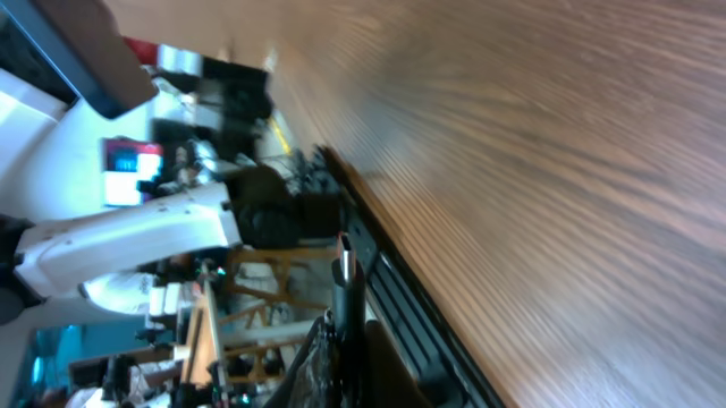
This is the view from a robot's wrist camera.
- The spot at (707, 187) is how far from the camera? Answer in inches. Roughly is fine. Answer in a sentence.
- The z-distance from the camera to the spot at (707, 187) is 8 in.
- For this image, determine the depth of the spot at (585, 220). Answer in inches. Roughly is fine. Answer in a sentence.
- The range from the camera to the spot at (585, 220) is 10 in.
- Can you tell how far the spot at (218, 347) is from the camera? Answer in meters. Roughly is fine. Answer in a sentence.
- The spot at (218, 347) is at a depth of 1.51 m.
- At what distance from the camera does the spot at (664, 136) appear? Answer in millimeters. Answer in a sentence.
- The range from the camera to the spot at (664, 136) is 210 mm.
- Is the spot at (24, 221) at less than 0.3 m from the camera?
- No
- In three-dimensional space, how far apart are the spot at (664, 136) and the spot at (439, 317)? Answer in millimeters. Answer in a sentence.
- The real-world distance between the spot at (664, 136) and the spot at (439, 317) is approximately 233 mm.
